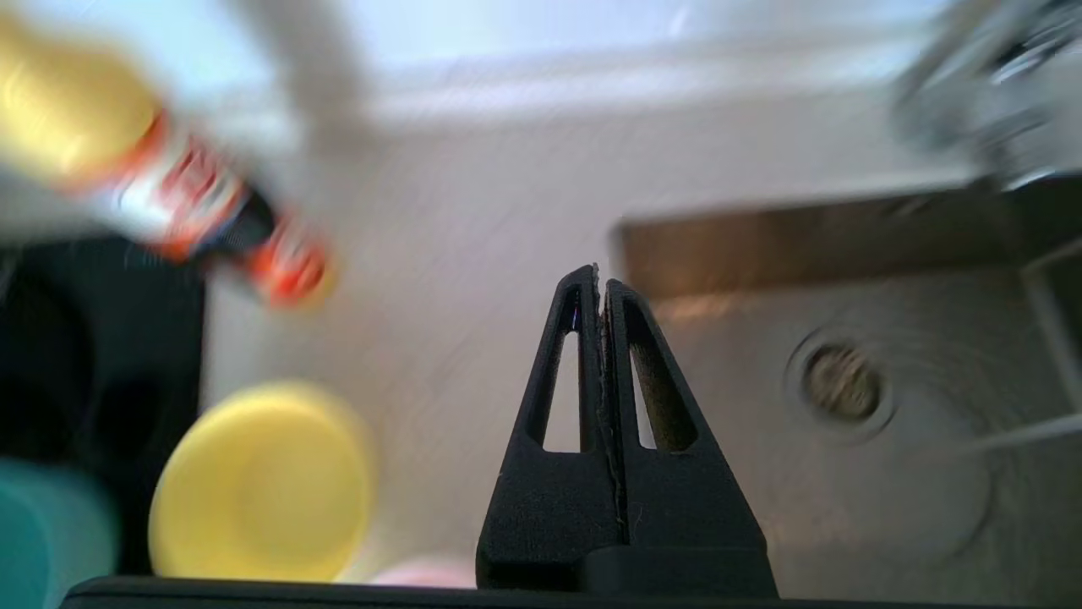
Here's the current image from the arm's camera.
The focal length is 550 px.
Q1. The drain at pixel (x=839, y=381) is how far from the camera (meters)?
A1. The drain at pixel (x=839, y=381) sits about 0.583 meters away.

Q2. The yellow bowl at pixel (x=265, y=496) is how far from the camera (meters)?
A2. The yellow bowl at pixel (x=265, y=496) sits about 0.346 meters away.

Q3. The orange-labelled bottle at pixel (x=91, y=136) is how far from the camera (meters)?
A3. The orange-labelled bottle at pixel (x=91, y=136) sits about 0.200 meters away.

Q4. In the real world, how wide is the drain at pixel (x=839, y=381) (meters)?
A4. Something like 0.083 meters.

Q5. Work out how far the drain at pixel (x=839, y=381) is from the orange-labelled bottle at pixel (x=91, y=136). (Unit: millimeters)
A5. ~630 millimeters

